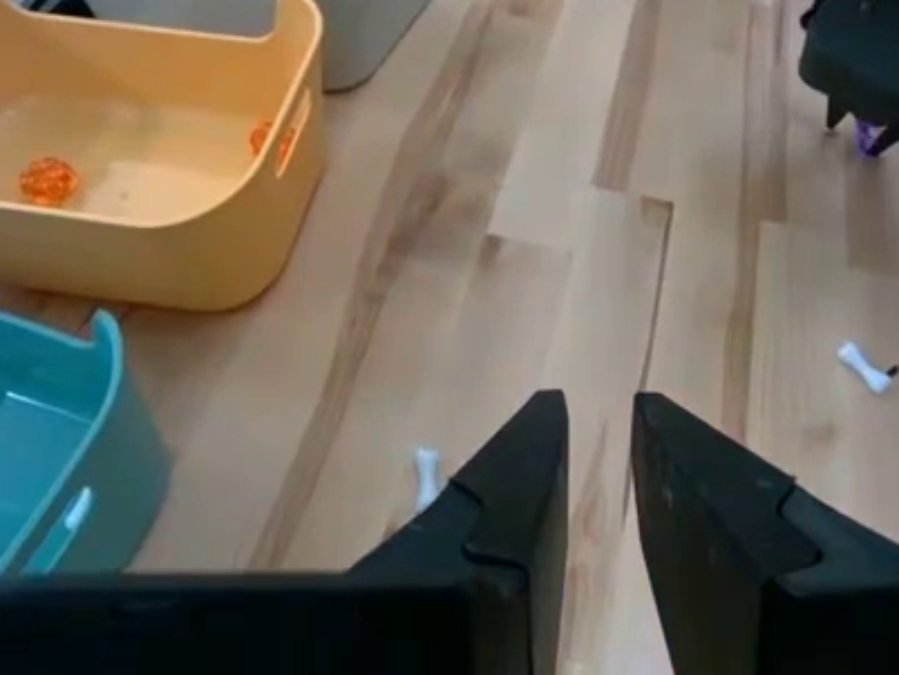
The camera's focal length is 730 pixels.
Looking at the teal bin at column 25, row 477, you'd find the gripper off to the right in this shot.
The vertical direction in the image that takes the gripper away from the teal bin at column 25, row 477 is up.
